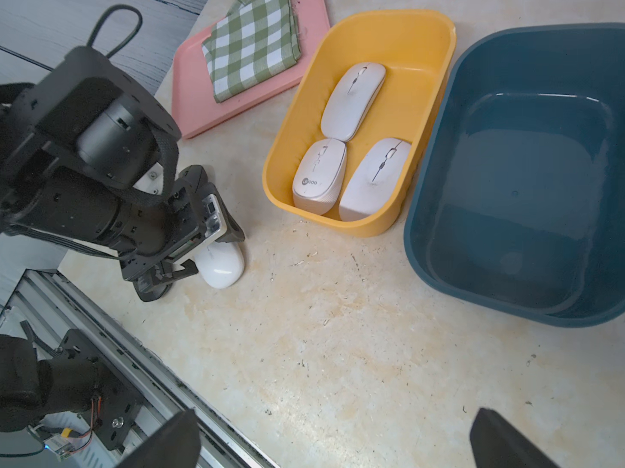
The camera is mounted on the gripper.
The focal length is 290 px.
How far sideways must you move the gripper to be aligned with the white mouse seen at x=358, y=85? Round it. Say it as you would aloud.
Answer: right by two centimetres
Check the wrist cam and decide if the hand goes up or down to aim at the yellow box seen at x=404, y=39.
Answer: up
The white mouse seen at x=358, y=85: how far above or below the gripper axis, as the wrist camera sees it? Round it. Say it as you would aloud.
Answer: up by ten centimetres
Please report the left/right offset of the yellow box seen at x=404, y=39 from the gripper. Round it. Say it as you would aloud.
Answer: right by eight centimetres
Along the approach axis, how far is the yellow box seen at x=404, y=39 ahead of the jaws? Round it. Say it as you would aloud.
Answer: thirty-five centimetres
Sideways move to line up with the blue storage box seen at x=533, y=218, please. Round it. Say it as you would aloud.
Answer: right by eighteen centimetres
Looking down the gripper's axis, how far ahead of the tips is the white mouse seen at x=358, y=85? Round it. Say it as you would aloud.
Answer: thirty-three centimetres
